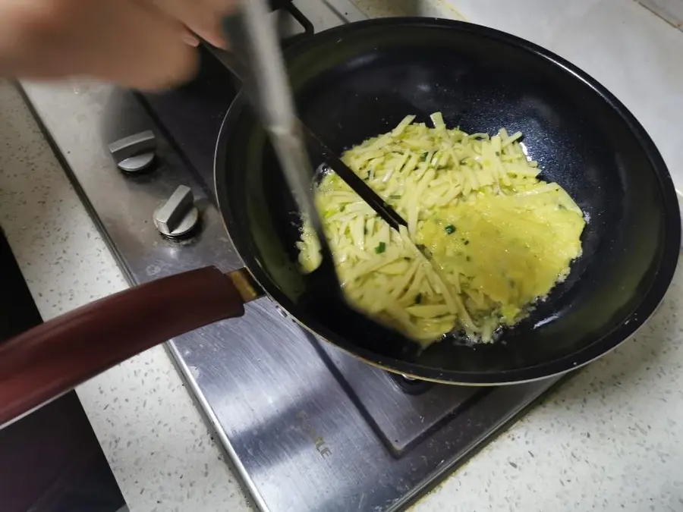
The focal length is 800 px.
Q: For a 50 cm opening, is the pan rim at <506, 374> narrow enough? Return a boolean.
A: True
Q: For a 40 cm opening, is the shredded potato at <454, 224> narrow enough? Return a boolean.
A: True
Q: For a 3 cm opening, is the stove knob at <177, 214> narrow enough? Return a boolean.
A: False
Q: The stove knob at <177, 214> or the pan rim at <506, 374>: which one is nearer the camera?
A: The pan rim
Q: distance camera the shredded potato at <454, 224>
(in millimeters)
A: Around 635 mm
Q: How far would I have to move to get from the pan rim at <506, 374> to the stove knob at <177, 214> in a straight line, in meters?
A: Around 0.281 m
